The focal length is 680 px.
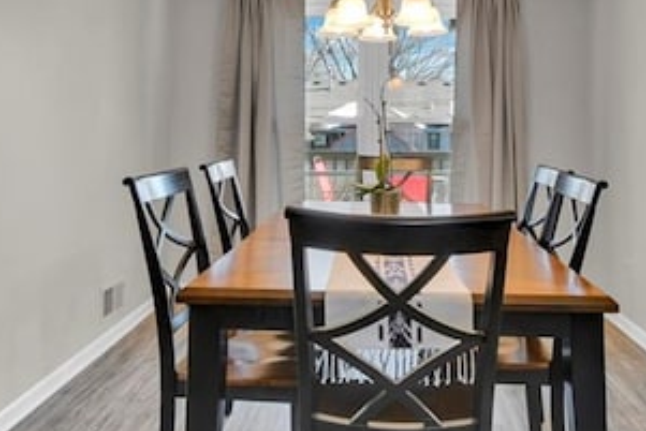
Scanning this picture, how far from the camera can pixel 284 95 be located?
4.55 meters

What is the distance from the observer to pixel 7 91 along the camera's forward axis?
2.70m

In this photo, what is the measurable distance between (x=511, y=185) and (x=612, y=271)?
2.73ft

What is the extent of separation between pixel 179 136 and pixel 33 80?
1796 mm

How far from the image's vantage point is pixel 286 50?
452cm

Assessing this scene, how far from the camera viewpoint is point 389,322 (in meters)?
1.56

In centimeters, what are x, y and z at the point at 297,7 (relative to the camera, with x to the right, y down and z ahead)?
(-17, -141, 448)

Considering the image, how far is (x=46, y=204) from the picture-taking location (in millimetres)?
3055

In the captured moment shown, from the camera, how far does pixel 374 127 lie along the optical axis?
15.4 ft

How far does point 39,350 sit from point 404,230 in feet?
7.59

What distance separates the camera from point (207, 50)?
181 inches

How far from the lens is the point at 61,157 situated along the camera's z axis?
125 inches

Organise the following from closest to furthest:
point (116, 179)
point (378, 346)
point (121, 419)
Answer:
1. point (378, 346)
2. point (121, 419)
3. point (116, 179)

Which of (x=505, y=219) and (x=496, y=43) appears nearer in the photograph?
(x=505, y=219)

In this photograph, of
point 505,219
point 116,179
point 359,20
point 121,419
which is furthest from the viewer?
point 116,179

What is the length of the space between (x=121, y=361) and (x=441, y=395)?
2.29m

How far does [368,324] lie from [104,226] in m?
2.57

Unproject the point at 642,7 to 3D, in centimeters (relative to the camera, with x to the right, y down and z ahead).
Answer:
(177, -115, 352)

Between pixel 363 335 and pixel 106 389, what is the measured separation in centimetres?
204

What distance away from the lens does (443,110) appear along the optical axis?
15.1 feet

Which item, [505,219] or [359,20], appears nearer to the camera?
[505,219]

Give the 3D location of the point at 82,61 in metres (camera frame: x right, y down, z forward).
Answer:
(-1.16, -0.76, 3.34)

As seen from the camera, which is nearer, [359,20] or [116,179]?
[359,20]
